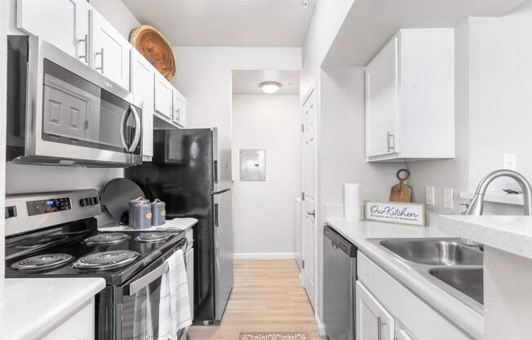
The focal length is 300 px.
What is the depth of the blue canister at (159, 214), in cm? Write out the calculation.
Endpoints: (157, 198), (158, 226)
Physical size: about 18.9 cm
Size in the image = sqrt((158 - 157)^2 + (226 - 198)^2) = 28 px
Distance from the camera = focal length * physical size / size in the image = 300 * 18.9 / 28 = 202.5 cm
